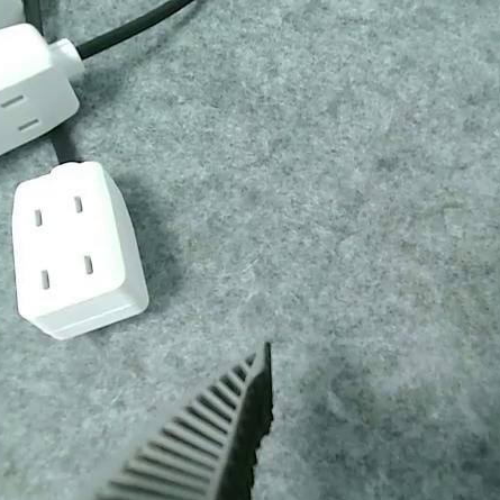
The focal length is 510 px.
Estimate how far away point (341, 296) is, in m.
0.158
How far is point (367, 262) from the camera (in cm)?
15.9
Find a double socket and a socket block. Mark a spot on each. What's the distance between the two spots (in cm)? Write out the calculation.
Double socket: pixel (76, 250), depth ≈ 14.2 cm
Socket block: pixel (7, 90), depth ≈ 15.1 cm
Offset across the image ≈ 5.3 cm
Depth offset = 15.1 - 14.2 = 0.9 cm
Total distance = √(offset across the image² + depth offset²) = √(5.3² + 0.9²) = 5.4 cm
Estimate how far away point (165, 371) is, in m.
0.153
